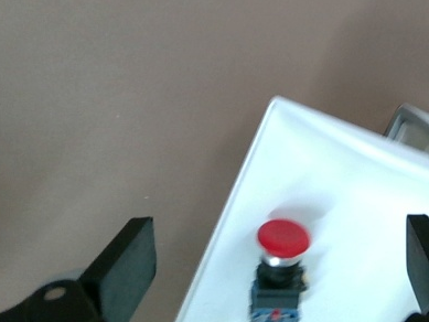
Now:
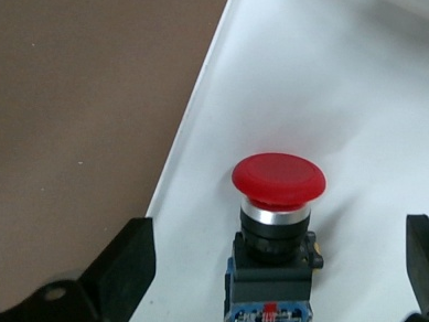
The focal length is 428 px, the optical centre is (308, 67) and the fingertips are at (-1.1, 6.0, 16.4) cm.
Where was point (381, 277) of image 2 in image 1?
[344, 293]
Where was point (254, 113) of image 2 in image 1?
[270, 195]
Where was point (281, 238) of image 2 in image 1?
[283, 273]
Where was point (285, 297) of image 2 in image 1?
[285, 306]
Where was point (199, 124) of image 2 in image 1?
[237, 200]
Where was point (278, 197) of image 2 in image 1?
[283, 250]
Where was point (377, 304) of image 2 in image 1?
[344, 311]
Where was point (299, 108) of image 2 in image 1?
[297, 193]
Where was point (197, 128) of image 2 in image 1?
[237, 202]
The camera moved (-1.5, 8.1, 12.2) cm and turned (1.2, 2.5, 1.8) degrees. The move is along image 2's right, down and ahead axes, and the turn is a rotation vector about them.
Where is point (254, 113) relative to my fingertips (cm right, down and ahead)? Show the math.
Same point in image 1: (270, 195)
Lens distortion: small
Without the rotation = (270, 195) rotated by (-1.2, -2.5, -1.8) degrees = (255, 207)
Disparity in y = 207 - 113 = 94 px
Pixels from centre = 207 - 67 = 140 px
Depth = (focal length × move down - pixels from centre × move ahead) / disparity = (428 × 8.1 - 140 × 12.2) / 94 = (3466.8 - 1708) / 94 = 1758.8 / 94 = 18.7 cm
Right of the camera = (x - centre x) × depth / focal length = (254 - 308) × 18.7 / 428 = -2.4 cm
Down from the camera = (y - centre y) × depth / focal length = (113 - 67) × 18.7 / 428 = 2.0 cm
From the fingertips = (right, down, depth) - fingertips = (-2.4, 2.0, 18.7) - (-1.1, 6.0, 16.4) = (-1.3, -4.0, 2.3) cm
Between the fingers? no
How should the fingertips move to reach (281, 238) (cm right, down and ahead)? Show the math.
Same point in image 1: (283, 273)
Lens distortion: small
Without the rotation = (283, 273) rotated by (-1.2, -2.5, -1.8) degrees = (271, 286)
Disparity in y = 286 - 238 = 48 px
Pixels from centre = 286 - 67 = 219 px
Depth = (focal length × move down - pixels from centre × move ahead) / disparity = (428 × 8.1 - 219 × 12.2) / 48 = (3466.8 - 2671.8) / 48 = 795 / 48 = 16.6 cm
Right of the camera = (x - centre x) × depth / focal length = (281 - 308) × 16.6 / 428 = -1.0 cm
Down from the camera = (y - centre y) × depth / focal length = (238 - 67) × 16.6 / 428 = 6.6 cm
From the fingertips = (right, down, depth) - fingertips = (-1.0, 6.6, 16.6) - (-1.1, 6.0, 16.4) = (0.1, 0.6, 0.2) cm
Between the fingers? yes
